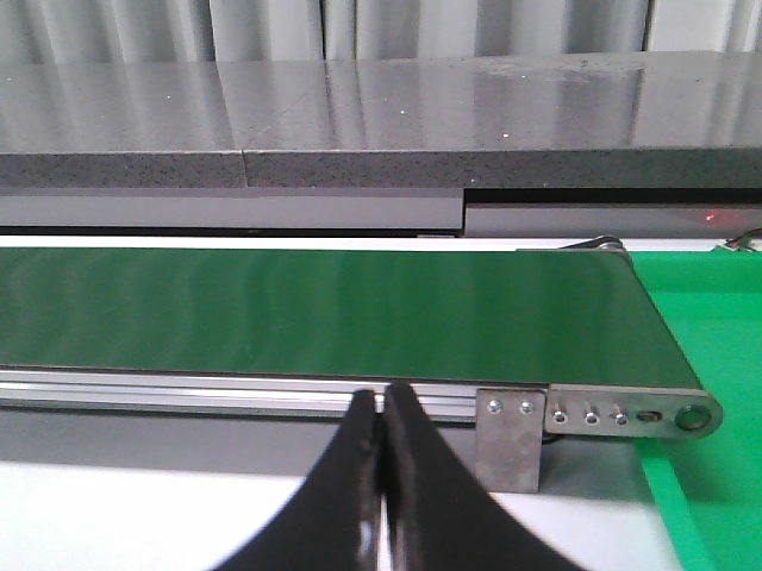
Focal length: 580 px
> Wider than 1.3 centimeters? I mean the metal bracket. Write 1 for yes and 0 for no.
1
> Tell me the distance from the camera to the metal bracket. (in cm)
29.4 centimeters.
